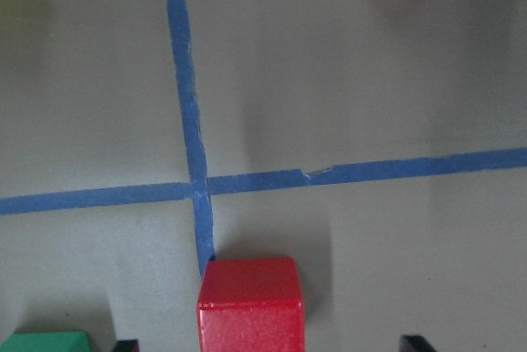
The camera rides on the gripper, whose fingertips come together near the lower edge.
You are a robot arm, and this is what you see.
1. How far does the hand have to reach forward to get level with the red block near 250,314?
About 33 mm
